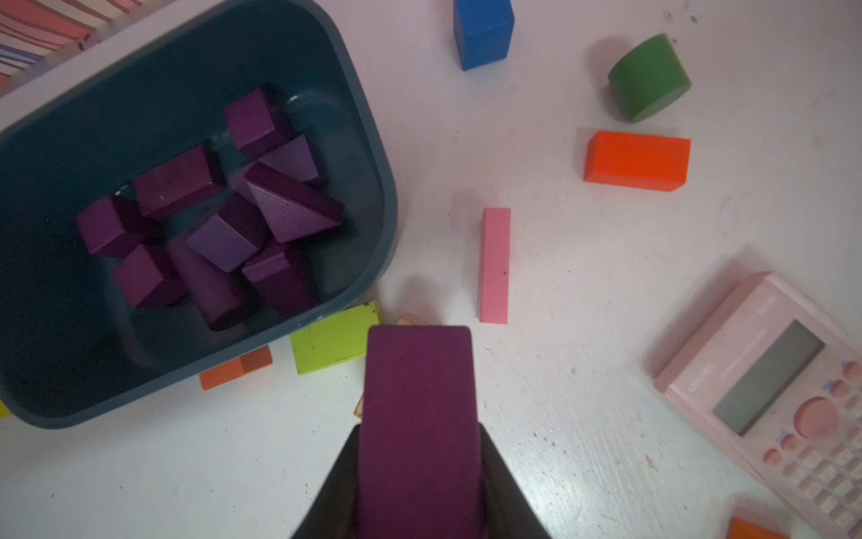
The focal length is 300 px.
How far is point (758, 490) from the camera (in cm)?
16.8
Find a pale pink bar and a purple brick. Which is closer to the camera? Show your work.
Pale pink bar: at (498, 216), depth ≈ 16.9 cm
Purple brick: at (186, 178), depth ≈ 21.5 cm
Compare the depths: 16.9 < 21.5
Closer: pale pink bar
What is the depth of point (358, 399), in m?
0.20
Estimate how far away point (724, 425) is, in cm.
15.9
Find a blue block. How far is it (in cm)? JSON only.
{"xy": [483, 17], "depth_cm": 17.6}
